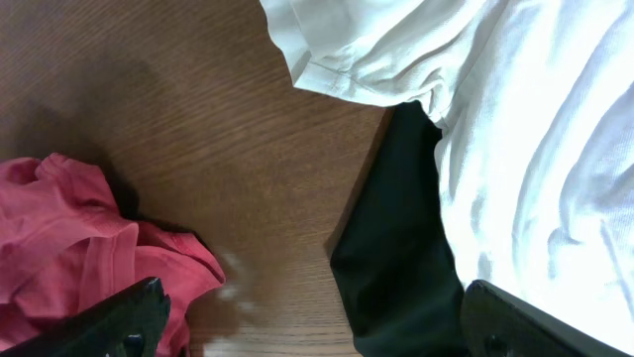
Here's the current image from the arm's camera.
<question>lateral delta fingertips to the white T-shirt at <513, 68></question>
<answer>Right: 3.1 inches.</answer>
<question>How far is the white T-shirt at <513, 68> from where the picture was taken?</question>
<answer>5.0 inches.</answer>
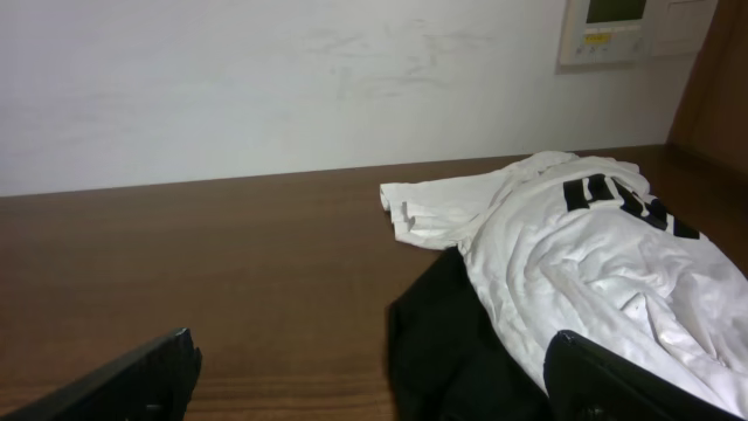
<question>lateral delta fingertips to the white T-shirt at <588, 264></question>
<answer>Right: 7.4 inches.</answer>
<question>How far is the white T-shirt at <588, 264> from where the picture was taken?</question>
<answer>13.0 inches.</answer>
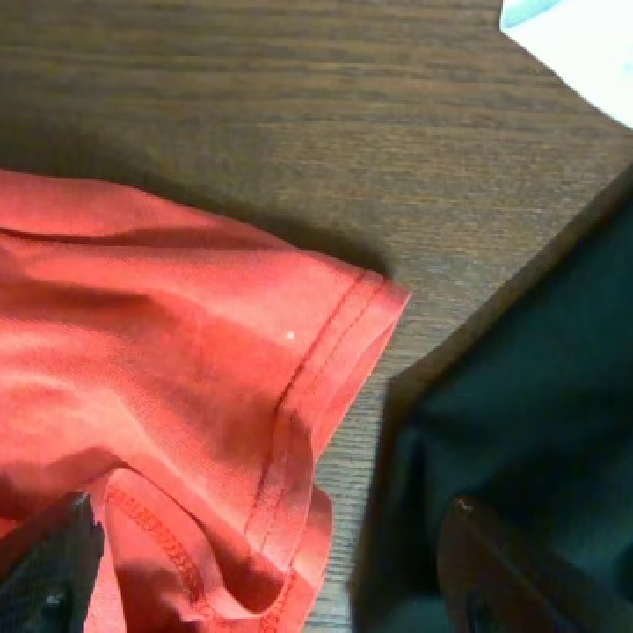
<question>lateral delta fingertips to the red T-shirt at <4, 340></question>
<answer>Left: 3.1 inches.</answer>
<question>How far is the red T-shirt at <4, 340> from where the picture was taken?</question>
<answer>6.6 inches.</answer>
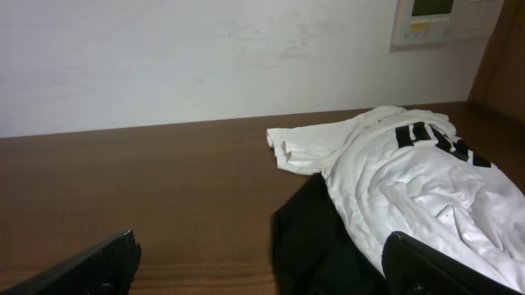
<question>lateral delta fingertips to the white T-shirt at <413, 184></question>
<answer>Right: 7.4 inches.</answer>
<question>How far is the white T-shirt at <413, 184> from where the picture was taken?</question>
<answer>13.0 inches.</answer>
